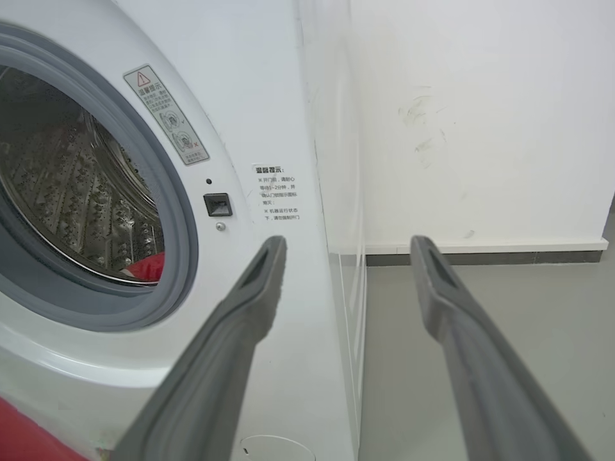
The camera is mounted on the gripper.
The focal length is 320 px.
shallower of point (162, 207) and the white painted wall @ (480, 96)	Point (162, 207)
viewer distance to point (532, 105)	70.1cm
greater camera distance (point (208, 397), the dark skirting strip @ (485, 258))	The dark skirting strip @ (485, 258)
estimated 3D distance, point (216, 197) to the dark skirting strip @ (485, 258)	86.4cm
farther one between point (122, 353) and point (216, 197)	Point (122, 353)
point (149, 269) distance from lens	57.3cm
